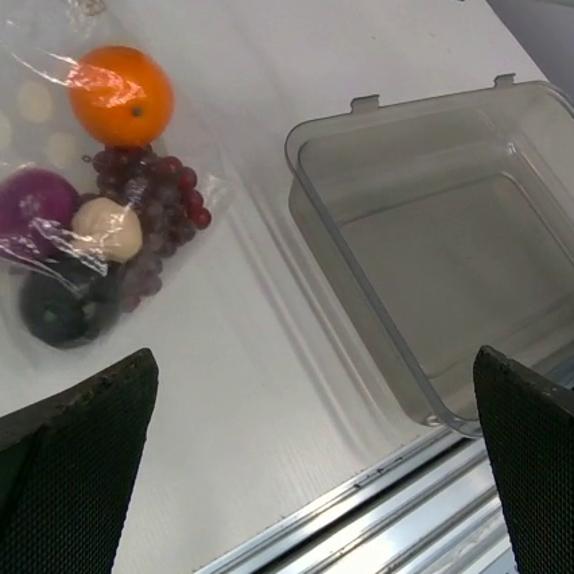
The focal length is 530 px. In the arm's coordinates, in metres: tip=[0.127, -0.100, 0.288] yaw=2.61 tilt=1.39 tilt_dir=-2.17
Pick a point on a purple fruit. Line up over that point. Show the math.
Purple fruit: pixel (26, 229)
Where the gripper would land: (191, 492)
Gap right in the picture ≈ -0.136 m
Gap up in the picture ≈ 0.150 m
Picture right, in the arm's axes = (cos(yaw), sin(yaw)) = (cos(2.61), sin(2.61)) = (-0.862, 0.507)
Picture up, in the arm's axes = (-sin(yaw), cos(yaw)) = (-0.507, -0.862)
Move = gap right × picture right + gap up × picture up = -0.136 × (-0.862, 0.507) + 0.150 × (-0.507, -0.862) = (0.041, -0.198) m
New position = tip + move = (0.127, -0.100) + (0.041, -0.198) = (0.168, -0.298) m
Length of the move = √(0.041² + (-0.198)²) = 0.202 m
Lined up before the move (within 0.02 m)? 0.202 ≥ 0.02, so no
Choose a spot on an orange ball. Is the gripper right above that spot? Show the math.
Orange ball: pixel (121, 96)
Where the gripper would land: (191, 492)
Gap right in the picture ≈ -0.092 m
Gap up in the picture ≈ 0.251 m
Picture right, in the arm's axes = (cos(yaw), sin(yaw)) = (cos(2.61), sin(2.61)) = (-0.862, 0.507)
Picture up, in the arm's axes = (-sin(yaw), cos(yaw)) = (-0.507, -0.862)
Move = gap right × picture right + gap up × picture up = -0.092 × (-0.862, 0.507) + 0.251 × (-0.507, -0.862) = (-0.048, -0.263) m
New position = tip + move = (0.127, -0.100) + (-0.048, -0.263) = (0.079, -0.363) m
Length of the move = √((-0.048)² + (-0.263)²) = 0.267 m
Lined up (within 0.02 m)? 0.267 ≥ 0.02, so no
